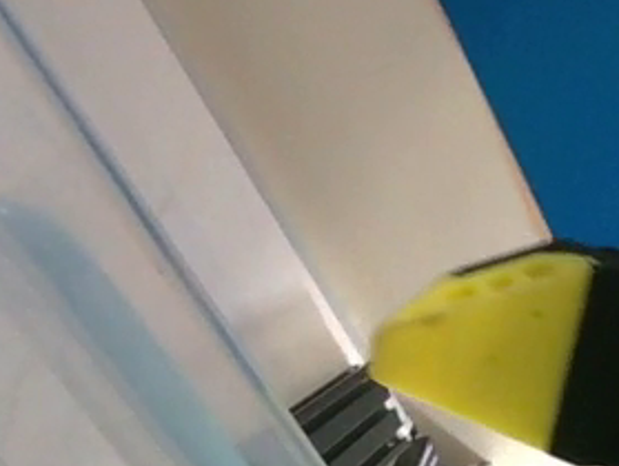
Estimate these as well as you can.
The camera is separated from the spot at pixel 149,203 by 45.3 cm.
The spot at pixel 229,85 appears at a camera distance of 61.1 cm.
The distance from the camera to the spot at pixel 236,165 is 53.2 cm.
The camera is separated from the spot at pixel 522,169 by 57.4 cm.
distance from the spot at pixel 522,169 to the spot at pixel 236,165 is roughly 18.7 cm
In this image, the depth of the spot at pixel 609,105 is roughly 53.9 cm.
